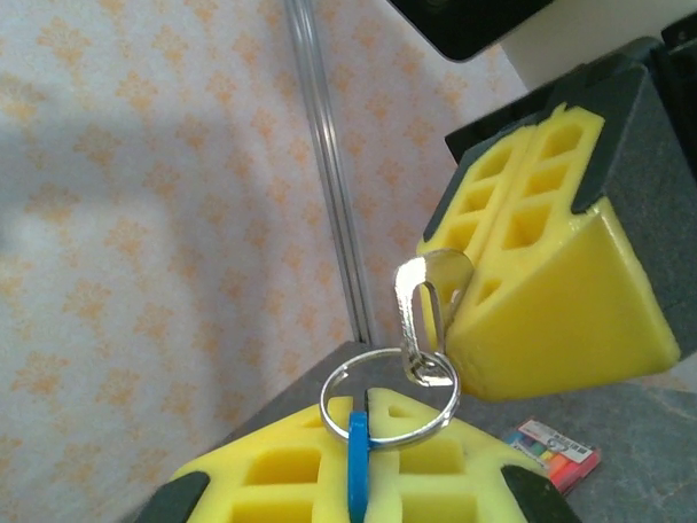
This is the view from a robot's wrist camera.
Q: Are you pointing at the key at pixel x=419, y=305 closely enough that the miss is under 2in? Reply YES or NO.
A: YES.
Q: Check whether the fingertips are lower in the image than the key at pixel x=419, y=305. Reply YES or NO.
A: YES.
